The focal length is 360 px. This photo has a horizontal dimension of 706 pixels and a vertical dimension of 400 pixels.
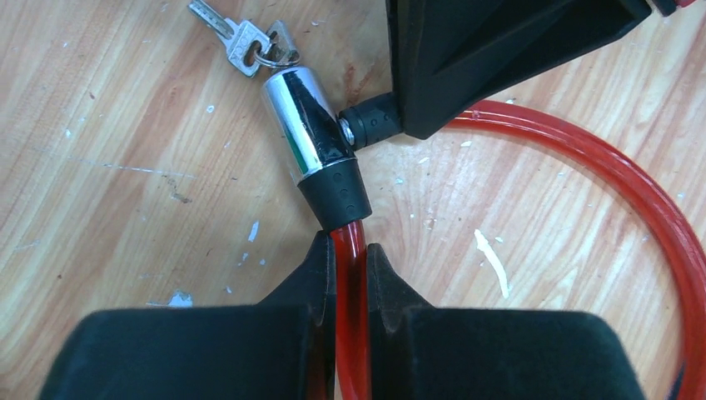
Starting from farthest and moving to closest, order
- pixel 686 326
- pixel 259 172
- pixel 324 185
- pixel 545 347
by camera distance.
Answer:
pixel 686 326
pixel 259 172
pixel 324 185
pixel 545 347

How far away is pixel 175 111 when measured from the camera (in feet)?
0.483

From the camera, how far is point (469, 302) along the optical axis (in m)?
0.161

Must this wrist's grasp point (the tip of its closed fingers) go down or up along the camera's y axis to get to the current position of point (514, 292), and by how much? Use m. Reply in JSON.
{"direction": "down", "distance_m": 0.022}

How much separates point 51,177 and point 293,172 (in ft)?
0.326

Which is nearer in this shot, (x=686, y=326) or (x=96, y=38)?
(x=96, y=38)

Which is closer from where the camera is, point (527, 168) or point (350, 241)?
point (350, 241)

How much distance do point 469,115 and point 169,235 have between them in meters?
0.137

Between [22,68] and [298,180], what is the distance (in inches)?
4.73

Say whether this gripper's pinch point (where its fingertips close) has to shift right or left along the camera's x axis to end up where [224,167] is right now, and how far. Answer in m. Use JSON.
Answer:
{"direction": "left", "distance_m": 0.056}

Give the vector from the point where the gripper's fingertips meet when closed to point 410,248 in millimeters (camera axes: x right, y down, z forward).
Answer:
(23, 1, 9)

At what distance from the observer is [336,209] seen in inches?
4.98

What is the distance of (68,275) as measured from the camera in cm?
14.3

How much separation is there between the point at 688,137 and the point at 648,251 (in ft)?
0.193

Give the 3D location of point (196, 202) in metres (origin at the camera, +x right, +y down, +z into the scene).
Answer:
(-0.067, -0.001, 0.149)

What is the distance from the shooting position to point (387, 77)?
0.156 m

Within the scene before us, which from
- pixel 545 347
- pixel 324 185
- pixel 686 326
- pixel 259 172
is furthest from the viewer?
pixel 686 326

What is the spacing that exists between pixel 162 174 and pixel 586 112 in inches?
7.50

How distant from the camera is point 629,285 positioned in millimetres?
170

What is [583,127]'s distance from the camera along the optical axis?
0.166m

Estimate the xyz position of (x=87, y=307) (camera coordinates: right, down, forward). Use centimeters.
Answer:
(-11.0, 4.2, 14.4)

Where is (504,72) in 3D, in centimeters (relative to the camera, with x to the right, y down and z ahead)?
(4.8, -4.3, 11.8)

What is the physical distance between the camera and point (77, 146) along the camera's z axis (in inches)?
5.64

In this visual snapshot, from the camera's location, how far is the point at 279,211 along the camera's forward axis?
152 mm

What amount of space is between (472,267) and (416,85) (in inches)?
3.40

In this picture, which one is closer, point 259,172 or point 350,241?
point 350,241

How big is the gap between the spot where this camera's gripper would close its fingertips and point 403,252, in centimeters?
2.2
